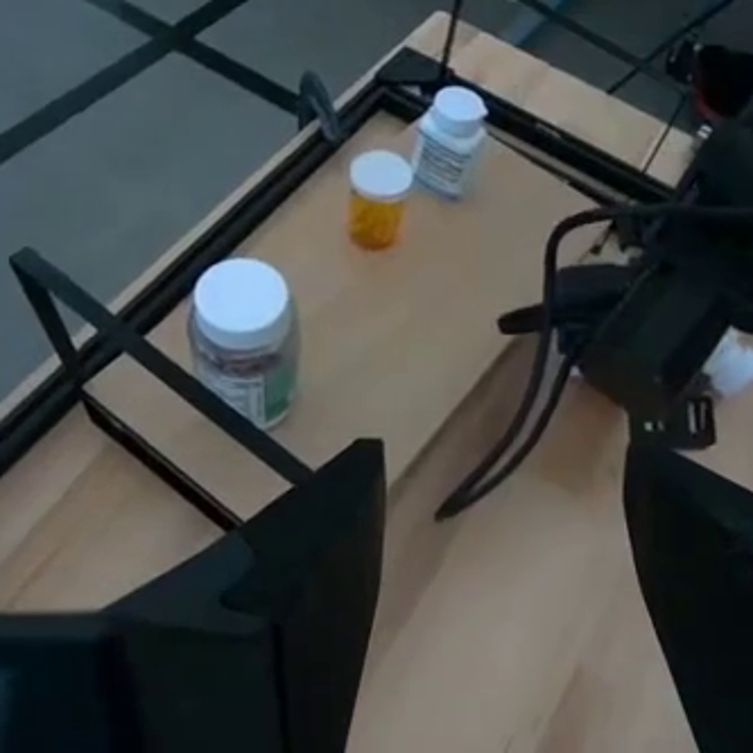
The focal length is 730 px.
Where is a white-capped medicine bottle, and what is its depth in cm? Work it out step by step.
Pixel: (451, 130)
Endpoints: (432, 189), (467, 89)
Span in the image = √((467 - 432)² + (189 - 89)²) = 106 px
True span ≈ 8.6 cm
Distance from the camera = focal length × true span / span in the image = 730 × 8.6 / 106 = 59.2 cm
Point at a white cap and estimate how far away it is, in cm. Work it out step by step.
Pixel: (240, 292)
Endpoints: (193, 304), (288, 304)
Span in the image = 288 - 193 = 95 px
True span ≈ 5.0 cm
Distance from the camera = focal length × true span / span in the image = 730 × 5.0 / 95 = 38.4 cm
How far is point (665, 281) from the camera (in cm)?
37.2
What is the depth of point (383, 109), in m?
0.719
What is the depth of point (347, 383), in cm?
50.8
